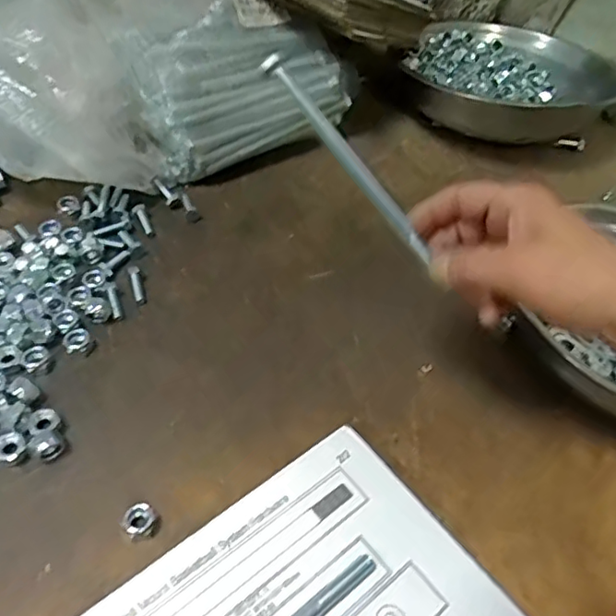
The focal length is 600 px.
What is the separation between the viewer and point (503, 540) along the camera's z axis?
375mm

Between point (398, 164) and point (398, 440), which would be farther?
point (398, 164)

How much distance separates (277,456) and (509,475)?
15.8 cm

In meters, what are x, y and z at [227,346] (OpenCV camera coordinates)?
(-0.061, 0.029, 0.455)

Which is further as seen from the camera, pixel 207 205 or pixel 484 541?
pixel 207 205

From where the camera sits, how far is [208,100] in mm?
542

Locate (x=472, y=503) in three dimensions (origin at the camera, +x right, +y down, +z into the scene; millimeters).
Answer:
(107, 127, 391)

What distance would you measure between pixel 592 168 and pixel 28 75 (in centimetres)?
57.3

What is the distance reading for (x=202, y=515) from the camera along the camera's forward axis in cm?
36.4

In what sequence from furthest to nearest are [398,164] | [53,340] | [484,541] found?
[398,164]
[53,340]
[484,541]

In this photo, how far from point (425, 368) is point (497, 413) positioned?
0.06 metres

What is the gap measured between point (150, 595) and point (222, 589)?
38 millimetres

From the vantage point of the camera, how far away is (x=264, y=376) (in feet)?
1.45

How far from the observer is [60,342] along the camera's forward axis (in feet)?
1.40

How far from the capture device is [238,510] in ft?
1.18

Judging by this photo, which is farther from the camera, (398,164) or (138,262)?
(398,164)

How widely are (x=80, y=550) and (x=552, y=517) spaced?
0.957ft

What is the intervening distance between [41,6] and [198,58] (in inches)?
6.25

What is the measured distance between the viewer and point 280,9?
58.1cm

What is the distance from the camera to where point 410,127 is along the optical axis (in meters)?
0.68

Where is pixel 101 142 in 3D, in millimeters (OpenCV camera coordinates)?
(-171, -137, 499)

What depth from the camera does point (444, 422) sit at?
0.43 meters

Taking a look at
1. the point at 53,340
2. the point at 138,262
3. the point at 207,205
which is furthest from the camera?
the point at 207,205
